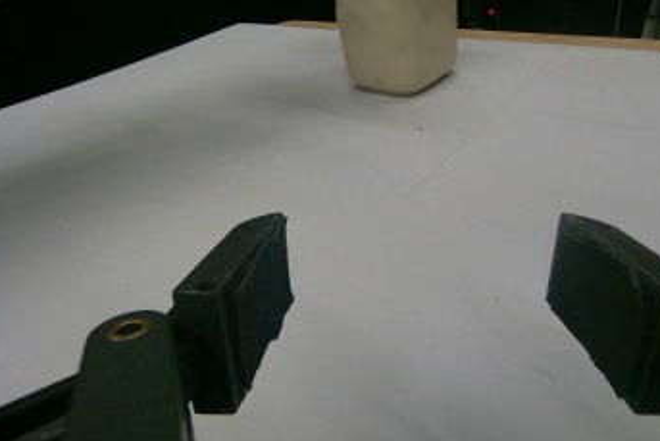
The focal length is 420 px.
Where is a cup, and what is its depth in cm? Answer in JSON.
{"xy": [397, 43], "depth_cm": 31.6}
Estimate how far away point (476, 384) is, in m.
0.148
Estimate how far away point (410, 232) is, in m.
0.215
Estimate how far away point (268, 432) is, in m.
0.143
